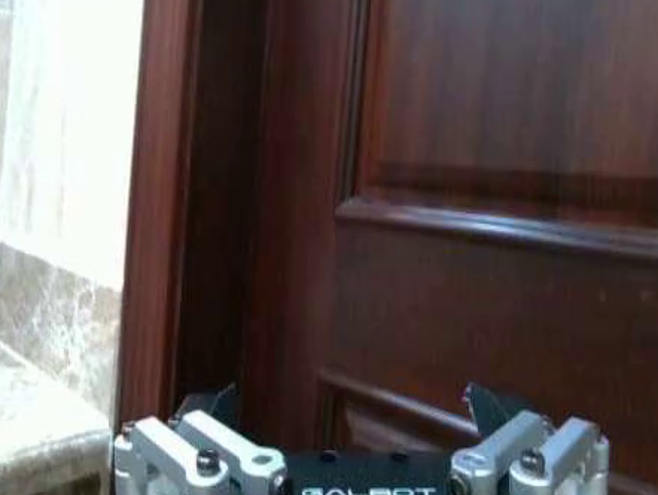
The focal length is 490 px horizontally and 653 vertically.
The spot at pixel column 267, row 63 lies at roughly 569 millimeters from the camera.
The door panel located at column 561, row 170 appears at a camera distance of 387 millimeters.
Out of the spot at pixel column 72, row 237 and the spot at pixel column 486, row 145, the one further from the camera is the spot at pixel column 72, row 237.
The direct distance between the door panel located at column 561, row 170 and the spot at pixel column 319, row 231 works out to 242 millimeters.
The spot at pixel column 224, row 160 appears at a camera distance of 539 millimeters.
